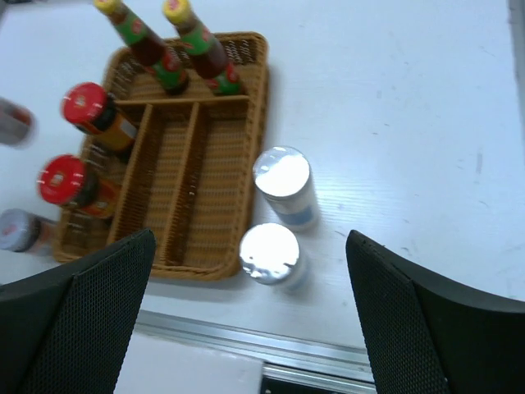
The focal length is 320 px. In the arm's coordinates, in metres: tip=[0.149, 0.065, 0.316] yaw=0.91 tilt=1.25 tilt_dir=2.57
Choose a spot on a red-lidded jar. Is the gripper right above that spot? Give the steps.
Red-lidded jar: at (70, 184)
Spot straight below the gripper: (315, 291)
Gap right in the image ≈ -0.281 m
Gap up in the image ≈ 0.119 m
Image right, in the arm's axes = (cos(yaw), sin(yaw)) = (cos(0.91), sin(0.91)) = (0.614, 0.790)
Image up, in the arm's axes = (-sin(yaw), cos(yaw)) = (-0.790, 0.614)
Move = gap right × image right + gap up × image up = -0.281 × (0.614, 0.790) + 0.119 × (-0.790, 0.614) = (-0.267, -0.149) m
New position = tip + move = (0.149, 0.065) + (-0.267, -0.149) = (-0.118, -0.084) m
Distance to move = √((-0.267)² + (-0.149)²) = 0.306 m
Lined up (within 0.02 m)? 0.306 ≥ 0.02, so no
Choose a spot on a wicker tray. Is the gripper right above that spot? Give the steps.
Wicker tray: at (186, 182)
Spot straight below the gripper: (315, 291)
Gap right in the image ≈ -0.176 m
Gap up in the image ≈ 0.153 m
Image right, in the arm's axes = (cos(yaw), sin(yaw)) = (cos(0.91), sin(0.91)) = (0.614, 0.790)
Image up, in the arm's axes = (-sin(yaw), cos(yaw)) = (-0.790, 0.614)
Move = gap right × image right + gap up × image up = -0.176 × (0.614, 0.790) + 0.153 × (-0.790, 0.614) = (-0.229, -0.045) m
New position = tip + move = (0.149, 0.065) + (-0.229, -0.045) = (-0.080, 0.020) m
Distance to move = √((-0.229)² + (-0.045)²) = 0.233 m
Lined up (within 0.02 m)? 0.233 ≥ 0.02, so no
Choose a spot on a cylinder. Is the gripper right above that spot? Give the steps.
Cylinder: at (283, 178)
Spot straight below the gripper: (315, 291)
Gap right in the image ≈ -0.013 m
Gap up in the image ≈ 0.099 m
Image right, in the arm's axes = (cos(yaw), sin(yaw)) = (cos(0.91), sin(0.91)) = (0.614, 0.790)
Image up, in the arm's axes = (-sin(yaw), cos(yaw)) = (-0.790, 0.614)
Move = gap right × image right + gap up × image up = -0.013 × (0.614, 0.790) + 0.099 × (-0.790, 0.614) = (-0.086, 0.051) m
New position = tip + move = (0.149, 0.065) + (-0.086, 0.051) = (0.063, 0.116) m
Distance to move = √((-0.086)² + 0.051²) = 0.100 m
Lined up (within 0.02 m)? 0.100 ≥ 0.02, so no
